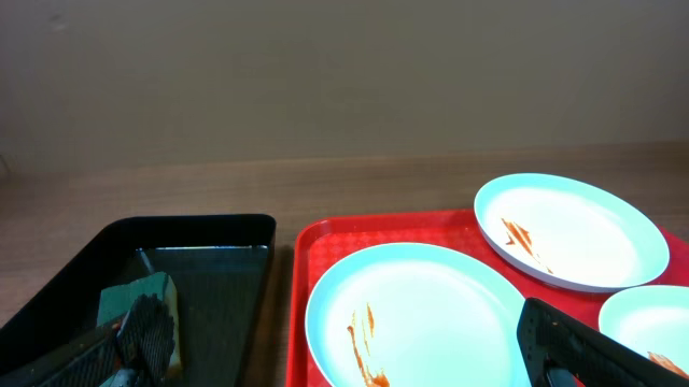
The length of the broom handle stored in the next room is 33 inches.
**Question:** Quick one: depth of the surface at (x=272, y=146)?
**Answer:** Approx. 0.605 m

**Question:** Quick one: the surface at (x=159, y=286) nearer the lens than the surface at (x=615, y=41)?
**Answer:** Yes

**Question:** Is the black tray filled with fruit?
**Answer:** No, it is not.

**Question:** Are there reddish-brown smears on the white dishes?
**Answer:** Yes, there are.

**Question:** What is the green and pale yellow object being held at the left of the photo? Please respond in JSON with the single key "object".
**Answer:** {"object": "sponge"}

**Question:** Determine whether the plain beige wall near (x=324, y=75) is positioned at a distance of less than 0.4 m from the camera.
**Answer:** No

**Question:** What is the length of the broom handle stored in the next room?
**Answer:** The broom handle is 33 inches long.

